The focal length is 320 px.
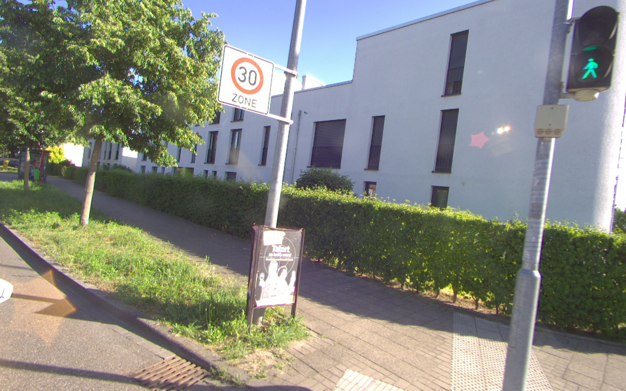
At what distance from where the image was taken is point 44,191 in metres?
15.5

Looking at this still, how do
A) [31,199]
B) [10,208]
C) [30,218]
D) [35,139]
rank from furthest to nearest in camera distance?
[35,139]
[31,199]
[10,208]
[30,218]

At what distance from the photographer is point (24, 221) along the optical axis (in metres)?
6.69

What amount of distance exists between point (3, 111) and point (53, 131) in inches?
76.3

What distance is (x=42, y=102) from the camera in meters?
13.7

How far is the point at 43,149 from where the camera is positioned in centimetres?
2232

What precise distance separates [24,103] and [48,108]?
96.9 inches

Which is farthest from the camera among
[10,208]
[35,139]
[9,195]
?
[35,139]

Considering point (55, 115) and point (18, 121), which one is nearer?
point (18, 121)

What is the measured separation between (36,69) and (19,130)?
8520mm

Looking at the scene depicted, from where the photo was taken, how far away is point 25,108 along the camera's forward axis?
13815 millimetres

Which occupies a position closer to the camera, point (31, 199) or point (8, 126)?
point (31, 199)

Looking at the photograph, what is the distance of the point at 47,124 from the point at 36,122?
1.35 feet

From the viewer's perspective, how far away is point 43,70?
767 centimetres

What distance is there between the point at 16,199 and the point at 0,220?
154 inches

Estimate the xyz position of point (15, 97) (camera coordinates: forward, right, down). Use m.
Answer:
(13.79, -12.81, -4.40)

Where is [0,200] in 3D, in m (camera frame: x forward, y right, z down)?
(10.88, -10.62, -0.12)

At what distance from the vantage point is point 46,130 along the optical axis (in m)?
14.2

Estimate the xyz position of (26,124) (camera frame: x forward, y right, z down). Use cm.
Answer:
(1373, -1226, -329)

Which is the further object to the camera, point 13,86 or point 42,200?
point 13,86

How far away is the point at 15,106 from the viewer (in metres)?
13.9

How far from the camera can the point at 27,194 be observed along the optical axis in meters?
13.7

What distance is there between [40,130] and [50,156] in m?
13.9
